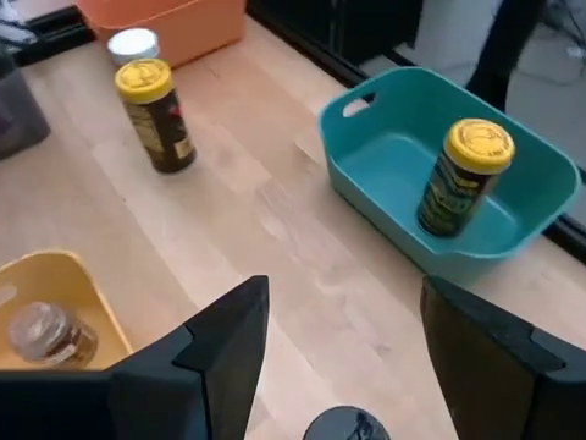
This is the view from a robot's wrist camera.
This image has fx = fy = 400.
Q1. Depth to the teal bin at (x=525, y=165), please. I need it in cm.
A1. 35.3

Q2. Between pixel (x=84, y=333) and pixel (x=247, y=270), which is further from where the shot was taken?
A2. pixel (x=247, y=270)

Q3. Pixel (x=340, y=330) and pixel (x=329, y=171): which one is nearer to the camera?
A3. pixel (x=340, y=330)

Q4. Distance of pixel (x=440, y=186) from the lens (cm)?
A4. 32.7

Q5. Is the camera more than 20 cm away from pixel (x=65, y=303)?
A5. yes

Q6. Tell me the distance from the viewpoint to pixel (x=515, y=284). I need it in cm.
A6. 34.2

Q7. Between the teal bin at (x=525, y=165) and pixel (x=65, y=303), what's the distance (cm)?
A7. 40.9

